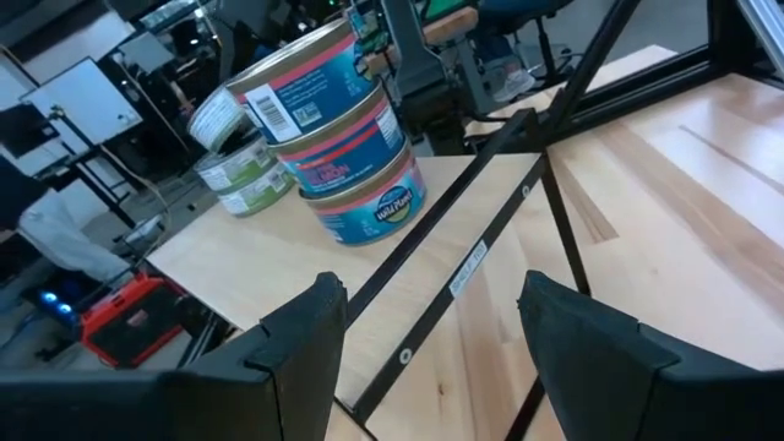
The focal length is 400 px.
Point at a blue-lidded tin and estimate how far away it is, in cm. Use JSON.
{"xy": [338, 154], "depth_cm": 23.4}
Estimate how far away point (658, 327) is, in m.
0.288
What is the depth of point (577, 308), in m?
0.080
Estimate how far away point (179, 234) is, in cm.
48.0
